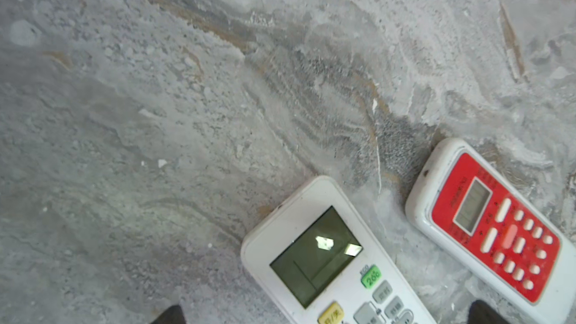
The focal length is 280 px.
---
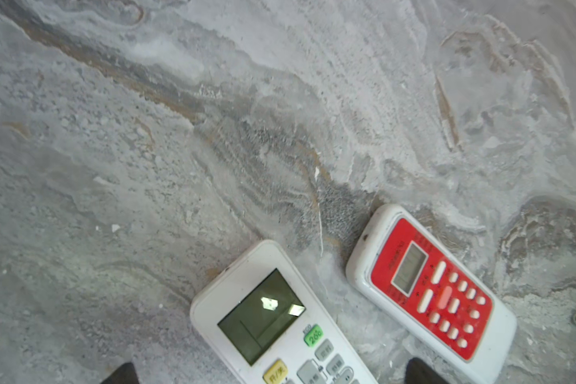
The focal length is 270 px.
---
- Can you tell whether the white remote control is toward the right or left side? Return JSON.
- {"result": "right"}
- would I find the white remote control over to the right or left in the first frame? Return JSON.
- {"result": "right"}
